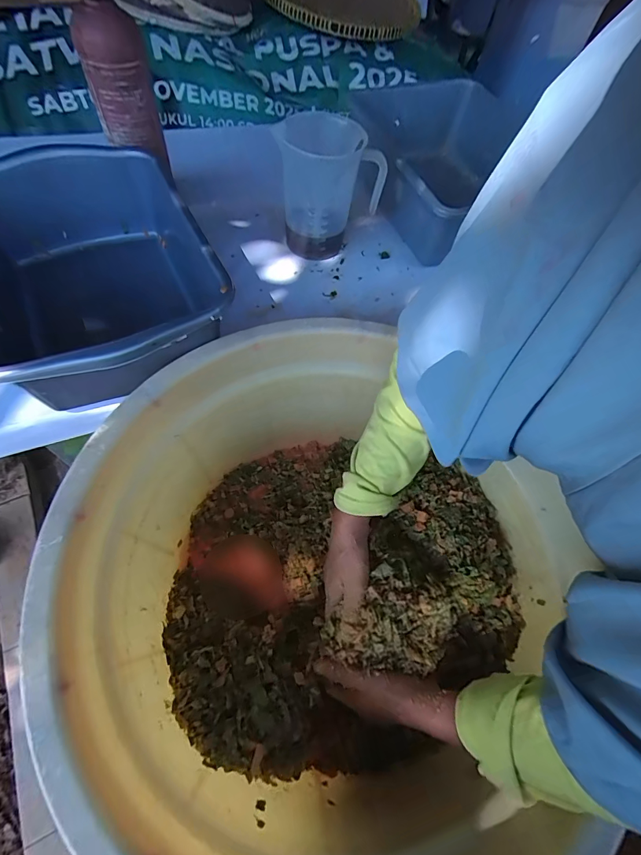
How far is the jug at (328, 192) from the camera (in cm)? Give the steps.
Edge pixels: (325, 111), (325, 260)
True size ≈ 21.7 cm
Apparent size = 260 - 111 = 149 px
Focal length ≈ 380 px
Distance = focal length * true size / apparent size = 380 * 21.7 / 149 = 55.3 cm
